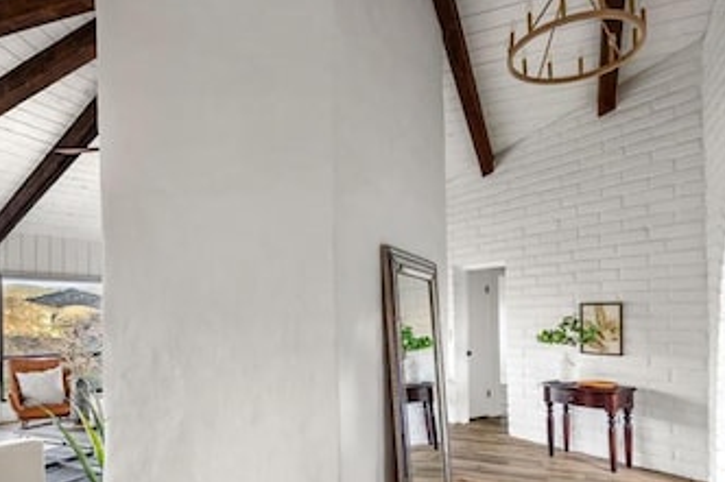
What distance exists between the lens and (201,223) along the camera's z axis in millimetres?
2413

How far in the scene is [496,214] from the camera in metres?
5.94

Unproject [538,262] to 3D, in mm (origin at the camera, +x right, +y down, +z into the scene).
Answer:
(1677, 247, 5422)

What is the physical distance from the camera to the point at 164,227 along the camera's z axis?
2431 millimetres

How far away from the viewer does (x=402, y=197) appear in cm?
319

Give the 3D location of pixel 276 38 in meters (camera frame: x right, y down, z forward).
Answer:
(-0.38, -0.85, 2.48)

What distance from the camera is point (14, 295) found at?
6.93 metres

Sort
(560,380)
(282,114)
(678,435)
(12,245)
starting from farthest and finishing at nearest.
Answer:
1. (12,245)
2. (560,380)
3. (678,435)
4. (282,114)

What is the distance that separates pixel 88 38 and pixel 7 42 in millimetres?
658

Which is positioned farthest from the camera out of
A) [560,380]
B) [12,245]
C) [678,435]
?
[12,245]

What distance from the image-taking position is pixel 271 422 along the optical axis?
7.42 feet

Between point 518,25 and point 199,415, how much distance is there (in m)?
3.68

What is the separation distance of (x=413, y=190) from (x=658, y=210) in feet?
7.73

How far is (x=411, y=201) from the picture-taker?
3.33 metres

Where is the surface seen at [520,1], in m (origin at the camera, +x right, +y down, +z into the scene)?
(1.12, -1.68, 4.25)

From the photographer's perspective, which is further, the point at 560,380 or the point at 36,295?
the point at 36,295

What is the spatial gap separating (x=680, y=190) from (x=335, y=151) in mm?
3281

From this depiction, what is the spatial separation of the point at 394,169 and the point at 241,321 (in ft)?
4.06

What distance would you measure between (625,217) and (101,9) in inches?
161

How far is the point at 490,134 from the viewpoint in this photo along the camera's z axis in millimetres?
5820

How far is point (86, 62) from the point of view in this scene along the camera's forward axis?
14.4 feet

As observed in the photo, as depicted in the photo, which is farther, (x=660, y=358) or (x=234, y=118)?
(x=660, y=358)

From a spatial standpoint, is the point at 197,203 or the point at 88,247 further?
the point at 88,247
